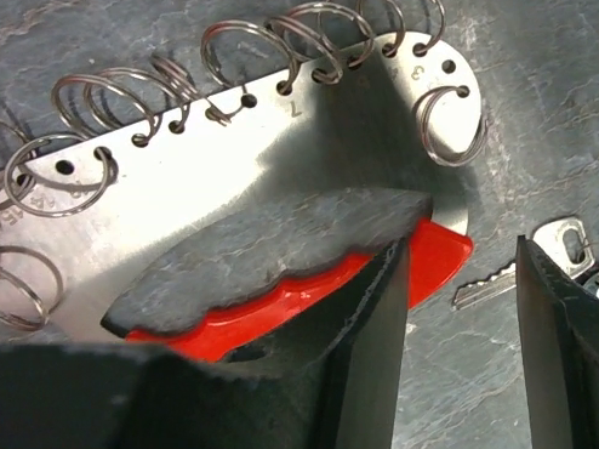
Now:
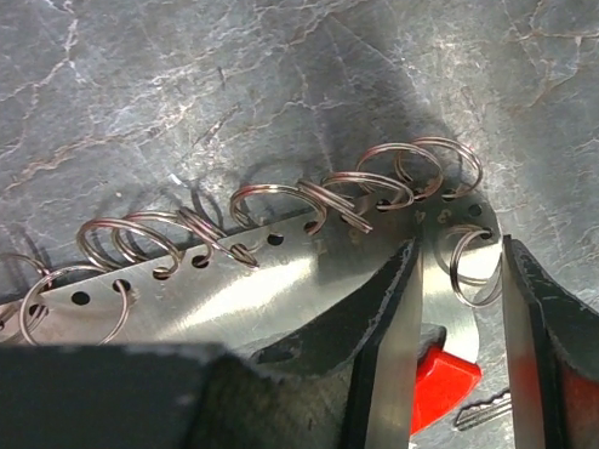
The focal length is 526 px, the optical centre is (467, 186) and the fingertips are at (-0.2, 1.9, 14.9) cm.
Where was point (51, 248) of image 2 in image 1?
[32, 118]
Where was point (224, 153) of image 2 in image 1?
[191, 14]
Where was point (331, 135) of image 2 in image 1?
out of view
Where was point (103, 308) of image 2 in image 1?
[88, 177]
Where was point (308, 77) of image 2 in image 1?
out of view
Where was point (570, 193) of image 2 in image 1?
[548, 50]
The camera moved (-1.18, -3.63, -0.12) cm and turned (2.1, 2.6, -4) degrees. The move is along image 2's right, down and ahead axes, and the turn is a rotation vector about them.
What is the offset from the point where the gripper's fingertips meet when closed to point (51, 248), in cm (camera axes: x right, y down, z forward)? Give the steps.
Match in image 1: (32, 118)
Lens distortion: small
Corrected for the turn = (32, 118) rotated by (-2.1, -2.6, 4) degrees = (-2, 103)
Shift in y = 103 - 248 = -145 px
Pixels from centre = 103 - 186 = -83 px
Depth = (focal length * move down - pixels from centre * move ahead) / shift = (526 * (-3.63) - (-83) * (-0.12)) / (-145) = (-1909.38 - 9.96) / (-145) = -1919.34 / (-145) = 13.2 cm
Right of the camera ~ -10.6 cm
Down from the camera ~ 1.6 cm
Offset = (right, down, depth) - fingertips = (-10.6, 1.6, 13.2) - (-0.2, 1.9, 14.9) = (-10.4, -0.3, -1.7) cm
Between the fingers? no
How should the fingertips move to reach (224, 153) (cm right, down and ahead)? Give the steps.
Match in image 1: (191, 14)
Lens distortion: small
Corrected for the turn = (191, 14) rotated by (-2.1, -2.6, 4) degrees = (176, 11)
Shift in y = 11 - 153 = -142 px
Pixels from centre = 11 - 186 = -175 px
Depth = (focal length * move down - pixels from centre * move ahead) / shift = (526 * (-3.63) - (-175) * (-0.12)) / (-142) = (-1909.38 - 21) / (-142) = -1930.38 / (-142) = 13.6 cm
Right of the camera = (x - centre x) * depth / focal length = (224 - 467) * 13.6 / 526 = -6.3 cm
Down from the camera = (y - centre y) * depth / focal length = (153 - 186) * 13.6 / 526 = -0.9 cm
Offset = (right, down, depth) - fingertips = (-6.3, -0.9, 13.6) - (-0.2, 1.9, 14.9) = (-6.1, -2.8, -1.3) cm
Between the fingers? no
